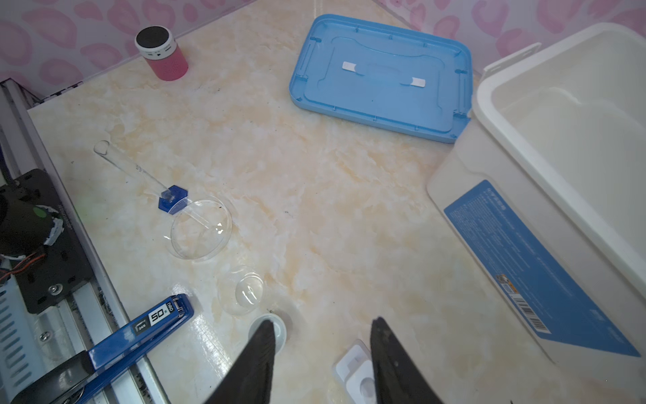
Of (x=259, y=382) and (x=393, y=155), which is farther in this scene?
(x=393, y=155)

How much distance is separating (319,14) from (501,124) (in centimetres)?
49.1

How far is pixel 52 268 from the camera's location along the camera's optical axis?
0.959 ft

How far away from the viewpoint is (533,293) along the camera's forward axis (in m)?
0.256

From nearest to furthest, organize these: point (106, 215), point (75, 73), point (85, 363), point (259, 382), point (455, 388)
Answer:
point (259, 382) → point (85, 363) → point (455, 388) → point (106, 215) → point (75, 73)

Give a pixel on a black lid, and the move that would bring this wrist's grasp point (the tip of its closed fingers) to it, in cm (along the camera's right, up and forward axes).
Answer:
[154,36], offset (-28.5, 31.6, 29.3)

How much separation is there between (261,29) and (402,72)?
31.3 cm

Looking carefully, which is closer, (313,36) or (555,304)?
(555,304)

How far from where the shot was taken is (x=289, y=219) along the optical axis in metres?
0.342

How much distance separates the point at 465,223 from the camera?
11.94 inches

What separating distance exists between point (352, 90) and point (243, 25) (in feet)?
0.948

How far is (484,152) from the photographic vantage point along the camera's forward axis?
0.759ft

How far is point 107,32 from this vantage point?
0.459 metres

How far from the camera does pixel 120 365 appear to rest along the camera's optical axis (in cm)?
25.7

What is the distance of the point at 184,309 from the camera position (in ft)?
0.937

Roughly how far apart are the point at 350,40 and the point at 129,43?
0.479 metres

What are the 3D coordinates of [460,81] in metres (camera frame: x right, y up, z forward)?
(0.274, 0.223, 0.444)

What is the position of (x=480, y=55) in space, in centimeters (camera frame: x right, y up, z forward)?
(33.3, 28.8, 47.2)
